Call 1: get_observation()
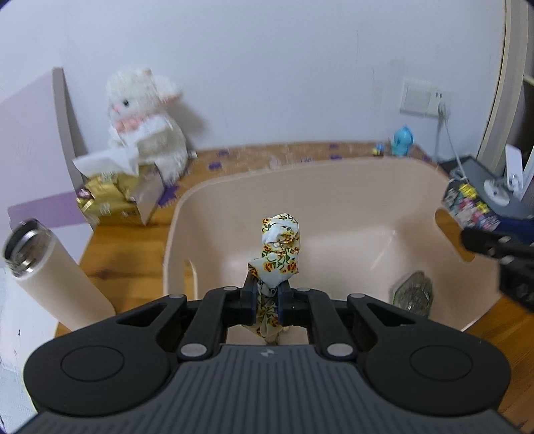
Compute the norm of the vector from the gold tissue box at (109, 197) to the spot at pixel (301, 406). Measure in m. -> 0.40 metres
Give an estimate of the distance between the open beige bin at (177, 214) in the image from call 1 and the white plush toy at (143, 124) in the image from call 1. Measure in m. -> 0.26 metres
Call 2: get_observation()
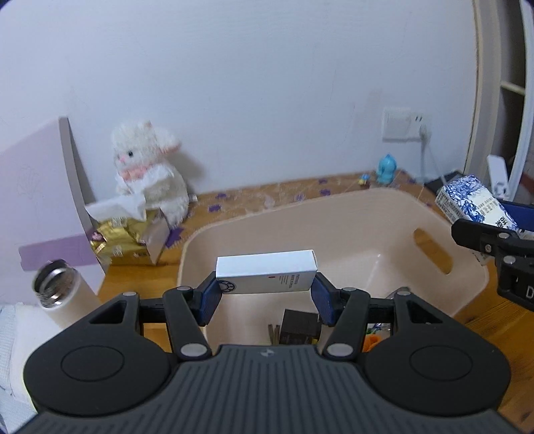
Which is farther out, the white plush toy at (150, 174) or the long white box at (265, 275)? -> the white plush toy
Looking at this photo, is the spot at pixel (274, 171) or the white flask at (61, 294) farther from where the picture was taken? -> the spot at pixel (274, 171)
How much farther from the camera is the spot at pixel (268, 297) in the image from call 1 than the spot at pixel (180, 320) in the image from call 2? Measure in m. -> 0.05 metres
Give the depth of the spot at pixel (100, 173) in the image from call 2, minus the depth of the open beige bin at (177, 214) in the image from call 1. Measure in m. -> 0.32 metres
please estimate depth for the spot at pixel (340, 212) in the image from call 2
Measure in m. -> 0.32 metres
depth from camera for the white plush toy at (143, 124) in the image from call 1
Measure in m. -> 0.36 metres
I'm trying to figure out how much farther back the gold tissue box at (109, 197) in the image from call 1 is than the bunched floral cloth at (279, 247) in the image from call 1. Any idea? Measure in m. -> 0.20 metres
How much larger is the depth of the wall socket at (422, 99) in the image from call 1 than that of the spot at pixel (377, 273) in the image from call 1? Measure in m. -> 0.20 metres
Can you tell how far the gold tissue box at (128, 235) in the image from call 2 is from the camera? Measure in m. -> 0.39 metres
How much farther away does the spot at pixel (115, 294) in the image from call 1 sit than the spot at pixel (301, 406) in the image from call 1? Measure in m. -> 0.23 metres
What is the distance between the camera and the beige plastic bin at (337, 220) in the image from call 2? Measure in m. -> 0.32 metres
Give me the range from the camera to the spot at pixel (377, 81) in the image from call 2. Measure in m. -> 0.50 metres
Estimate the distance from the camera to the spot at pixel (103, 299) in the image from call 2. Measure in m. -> 0.34 metres
